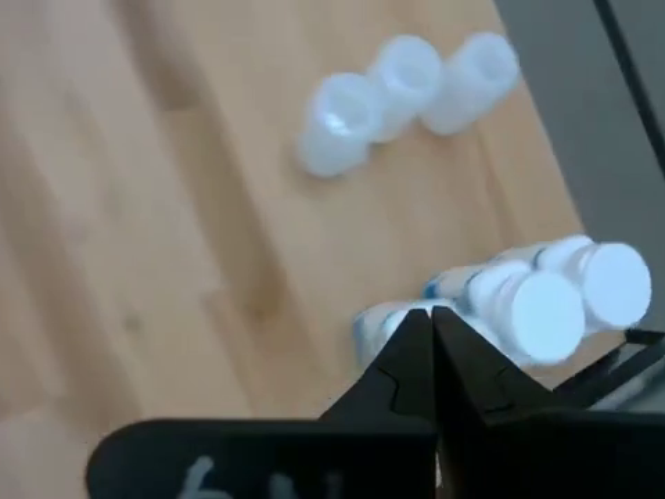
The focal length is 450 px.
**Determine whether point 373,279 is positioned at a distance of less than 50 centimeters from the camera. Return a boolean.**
True

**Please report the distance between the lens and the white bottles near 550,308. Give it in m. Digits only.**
0.180

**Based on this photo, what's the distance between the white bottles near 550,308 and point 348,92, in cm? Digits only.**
12.9

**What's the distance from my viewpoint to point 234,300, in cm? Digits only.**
37.4

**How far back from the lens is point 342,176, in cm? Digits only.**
25.0

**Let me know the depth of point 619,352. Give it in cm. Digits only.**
28.2

